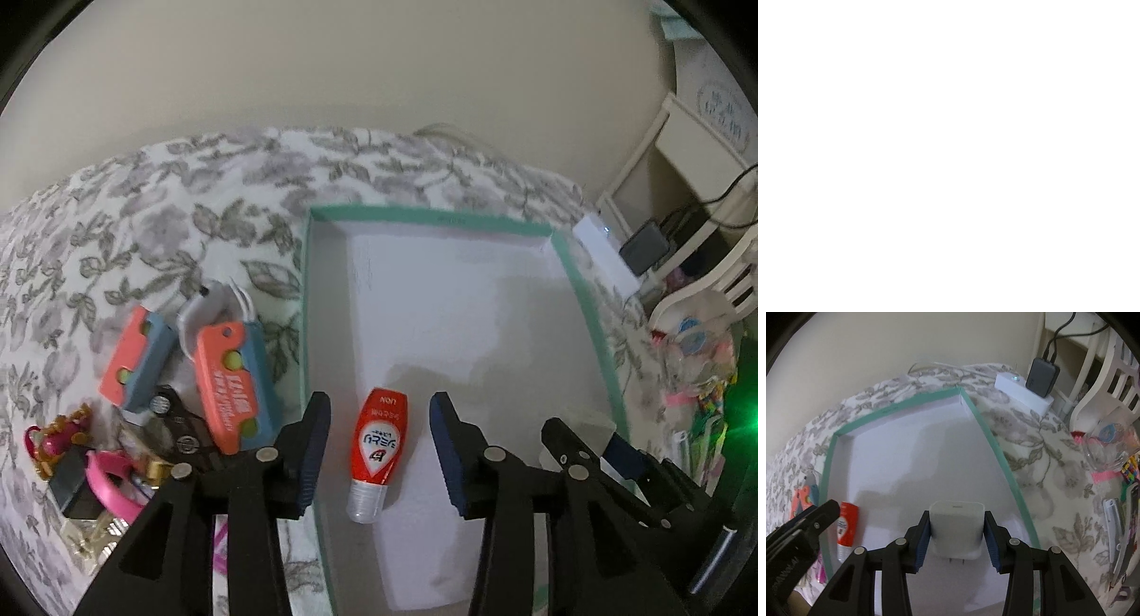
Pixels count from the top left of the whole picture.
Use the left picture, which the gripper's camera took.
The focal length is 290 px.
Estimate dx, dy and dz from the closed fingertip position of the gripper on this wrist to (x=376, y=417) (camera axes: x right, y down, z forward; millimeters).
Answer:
(0, 14, 19)

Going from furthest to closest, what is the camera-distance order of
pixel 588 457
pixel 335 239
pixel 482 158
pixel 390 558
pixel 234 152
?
pixel 482 158 → pixel 234 152 → pixel 335 239 → pixel 390 558 → pixel 588 457

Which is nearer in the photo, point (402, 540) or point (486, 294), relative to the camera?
point (402, 540)

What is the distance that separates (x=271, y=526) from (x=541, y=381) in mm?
207

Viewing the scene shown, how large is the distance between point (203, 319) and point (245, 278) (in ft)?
0.166

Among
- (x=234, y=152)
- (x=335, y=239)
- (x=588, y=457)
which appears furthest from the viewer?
(x=234, y=152)

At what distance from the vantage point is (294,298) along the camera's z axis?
0.199 m

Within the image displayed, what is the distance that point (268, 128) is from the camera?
296 millimetres

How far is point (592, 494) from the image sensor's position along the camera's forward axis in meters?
0.053

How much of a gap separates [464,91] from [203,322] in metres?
0.409

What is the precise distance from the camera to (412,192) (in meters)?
0.268

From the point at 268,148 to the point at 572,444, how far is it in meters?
0.389

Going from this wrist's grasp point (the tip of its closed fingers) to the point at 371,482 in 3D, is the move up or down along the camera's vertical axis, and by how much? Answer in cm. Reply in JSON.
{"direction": "down", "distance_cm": 4.6}

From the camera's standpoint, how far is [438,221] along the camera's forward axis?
0.225 meters

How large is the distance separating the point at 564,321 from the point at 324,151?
0.305 metres

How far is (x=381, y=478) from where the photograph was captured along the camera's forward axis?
0.136 metres

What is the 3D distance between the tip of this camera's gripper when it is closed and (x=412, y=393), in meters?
0.054

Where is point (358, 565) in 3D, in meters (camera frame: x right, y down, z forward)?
(-0.011, 0.140, 0.127)

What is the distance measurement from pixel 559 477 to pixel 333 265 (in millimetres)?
191

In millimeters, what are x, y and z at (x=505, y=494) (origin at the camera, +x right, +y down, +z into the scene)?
(33, 43, 60)

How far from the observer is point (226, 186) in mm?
240

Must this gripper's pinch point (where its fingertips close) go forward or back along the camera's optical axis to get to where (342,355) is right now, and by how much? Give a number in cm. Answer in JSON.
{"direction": "forward", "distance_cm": 5.2}

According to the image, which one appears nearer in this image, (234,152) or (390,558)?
(390,558)

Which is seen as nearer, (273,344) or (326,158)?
(273,344)

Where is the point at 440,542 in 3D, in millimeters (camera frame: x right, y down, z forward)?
(39, 132, 138)

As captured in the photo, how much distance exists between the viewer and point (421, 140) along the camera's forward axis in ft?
1.057

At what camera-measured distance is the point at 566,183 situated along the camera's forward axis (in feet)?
1.167
